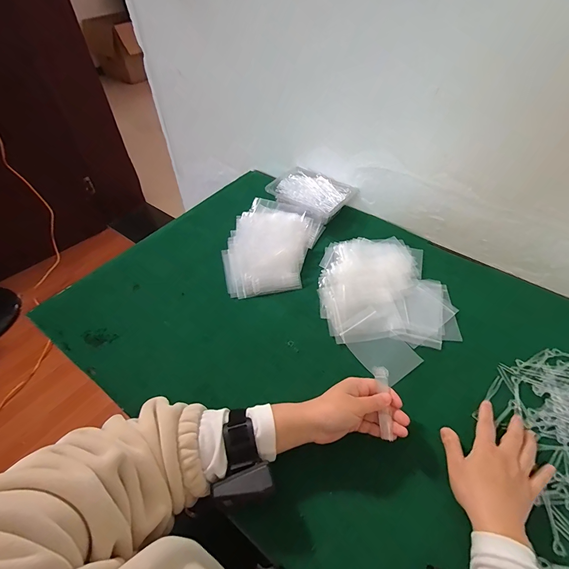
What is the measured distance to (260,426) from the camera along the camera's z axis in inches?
14.94

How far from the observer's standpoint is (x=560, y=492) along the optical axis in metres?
0.388

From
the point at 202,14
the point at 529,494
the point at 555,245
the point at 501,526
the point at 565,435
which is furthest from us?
the point at 202,14

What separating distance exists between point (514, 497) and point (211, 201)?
70.4 cm

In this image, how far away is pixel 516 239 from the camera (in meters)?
0.603

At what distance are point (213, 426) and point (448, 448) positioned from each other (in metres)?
0.294

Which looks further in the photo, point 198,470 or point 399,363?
point 399,363

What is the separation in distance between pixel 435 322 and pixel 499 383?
12.4 cm

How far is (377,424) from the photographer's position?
0.419 meters

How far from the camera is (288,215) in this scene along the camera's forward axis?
689mm

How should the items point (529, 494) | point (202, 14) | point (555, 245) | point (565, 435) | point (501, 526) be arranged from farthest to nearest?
point (202, 14) > point (555, 245) > point (565, 435) > point (529, 494) > point (501, 526)

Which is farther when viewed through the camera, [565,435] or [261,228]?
[261,228]

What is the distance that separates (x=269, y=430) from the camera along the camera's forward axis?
0.380 meters

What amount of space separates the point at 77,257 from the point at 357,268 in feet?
5.006

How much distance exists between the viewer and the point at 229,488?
0.356 meters

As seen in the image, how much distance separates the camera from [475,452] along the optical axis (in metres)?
0.388

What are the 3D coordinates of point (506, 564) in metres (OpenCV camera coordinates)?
(0.206, 0.261, 0.301)

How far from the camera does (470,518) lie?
342 millimetres

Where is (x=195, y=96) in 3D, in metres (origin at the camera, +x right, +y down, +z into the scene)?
(-0.232, -0.490, 0.841)

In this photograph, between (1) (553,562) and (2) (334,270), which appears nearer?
(1) (553,562)

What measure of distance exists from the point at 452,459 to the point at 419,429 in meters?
0.057

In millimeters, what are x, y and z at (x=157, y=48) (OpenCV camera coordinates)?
(-314, -582, 798)

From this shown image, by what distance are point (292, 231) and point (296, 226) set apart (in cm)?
2.1
